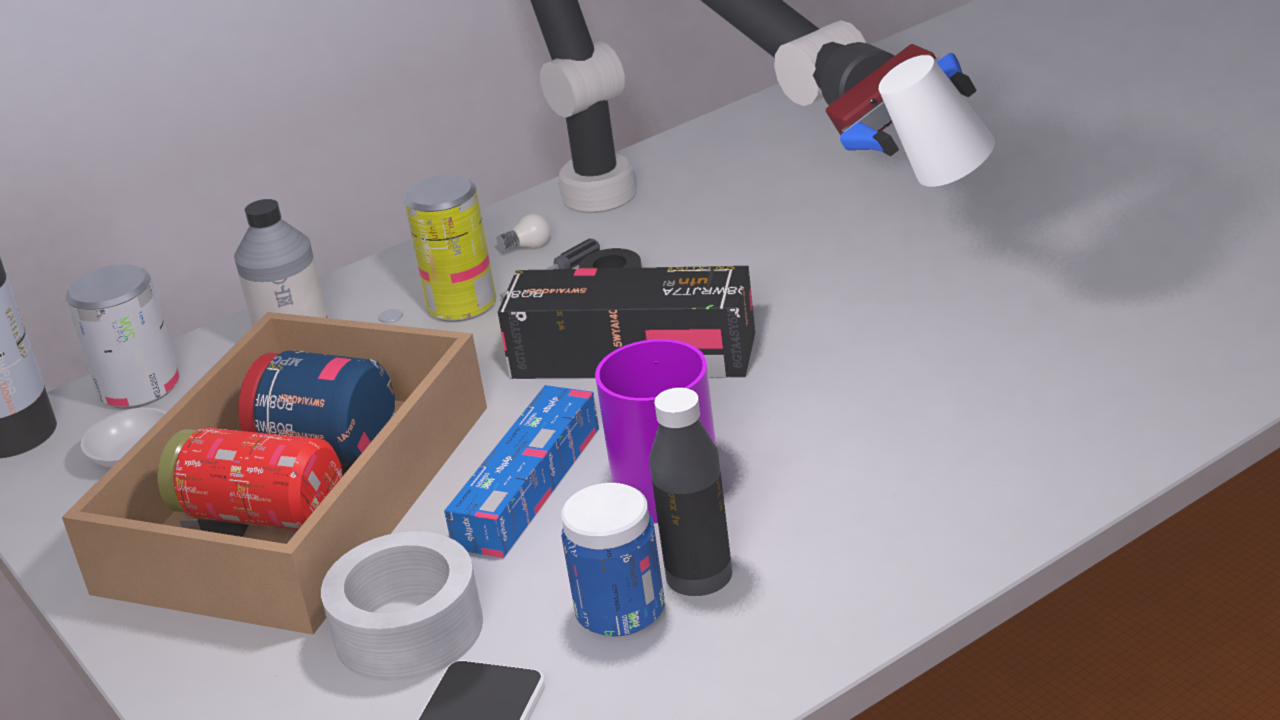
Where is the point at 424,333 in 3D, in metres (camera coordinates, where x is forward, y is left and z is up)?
(1.559, 0.180, 0.022)

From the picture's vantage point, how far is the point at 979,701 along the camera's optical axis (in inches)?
83.83

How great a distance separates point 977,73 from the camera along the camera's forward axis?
80.49 inches

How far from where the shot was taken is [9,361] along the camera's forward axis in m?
1.578

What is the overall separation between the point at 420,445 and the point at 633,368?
0.610 feet

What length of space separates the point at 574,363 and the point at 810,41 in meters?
0.344

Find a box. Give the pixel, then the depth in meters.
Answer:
[522, 471], 1.437 meters

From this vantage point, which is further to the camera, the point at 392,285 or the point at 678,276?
the point at 392,285

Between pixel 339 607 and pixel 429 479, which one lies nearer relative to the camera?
pixel 339 607

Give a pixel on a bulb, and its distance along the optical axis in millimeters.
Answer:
(526,233), 1803 millimeters

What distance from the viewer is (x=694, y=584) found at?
133.9cm

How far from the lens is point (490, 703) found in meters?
1.262

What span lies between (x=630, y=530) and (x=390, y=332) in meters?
0.388

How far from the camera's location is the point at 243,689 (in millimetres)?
1317

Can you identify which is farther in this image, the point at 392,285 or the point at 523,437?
the point at 392,285

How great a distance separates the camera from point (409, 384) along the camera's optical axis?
5.233 ft

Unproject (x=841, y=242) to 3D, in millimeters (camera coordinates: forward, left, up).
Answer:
(1760, -190, 111)

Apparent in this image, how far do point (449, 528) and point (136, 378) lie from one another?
1.280 feet

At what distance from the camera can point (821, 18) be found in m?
2.520
